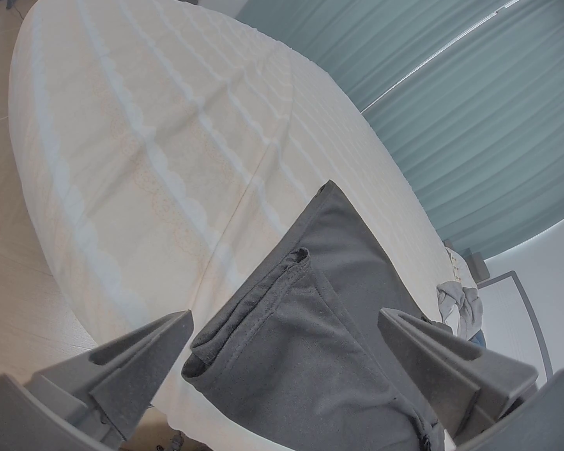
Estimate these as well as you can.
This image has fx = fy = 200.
- Estimate the camera's range to the surface at column 289, row 370. Tell me briefly.
- The camera is 14.1 cm from the surface at column 289, row 370.
- The surface at column 160, row 108 is how far from the camera? Tell me briefly.
- Estimated at 16.2 cm.
- Find the distance between the surface at column 228, row 289 and the camera. Tell me briefly.
- 14.6 cm.
- Report the point-to-point distance between the surface at column 117, row 189 and the surface at column 225, row 200. Tell me briefly.
- 8.9 cm
- So how far away from us is the surface at column 460, row 143 in this picture? Tell me briefly.
- The depth is 111.9 cm.
